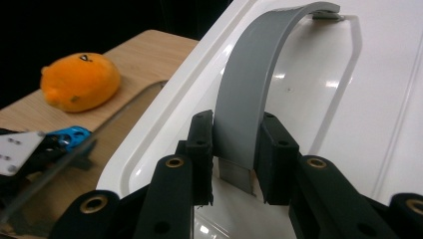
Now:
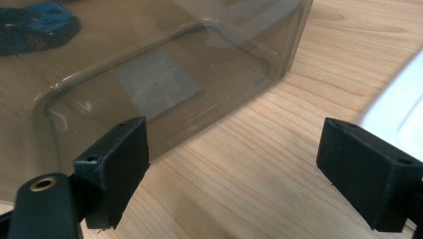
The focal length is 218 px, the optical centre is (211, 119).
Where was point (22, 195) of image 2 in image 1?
on the gripper
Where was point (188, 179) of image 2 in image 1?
out of view
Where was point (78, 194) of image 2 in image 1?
on the gripper
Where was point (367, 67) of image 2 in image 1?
hidden
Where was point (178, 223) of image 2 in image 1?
out of view
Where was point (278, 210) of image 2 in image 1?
out of view
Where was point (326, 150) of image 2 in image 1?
on the gripper
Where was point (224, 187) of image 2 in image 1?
out of view
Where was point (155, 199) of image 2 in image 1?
out of view
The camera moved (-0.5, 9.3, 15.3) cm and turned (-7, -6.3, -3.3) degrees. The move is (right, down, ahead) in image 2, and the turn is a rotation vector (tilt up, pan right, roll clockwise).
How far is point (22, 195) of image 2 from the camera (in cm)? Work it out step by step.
Match in image 1: it moves with the camera, so can't triangulate
Depth ≈ 5.4 cm
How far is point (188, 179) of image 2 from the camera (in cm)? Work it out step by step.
Match in image 1: out of view, so can't triangulate
Depth ≈ 12.6 cm
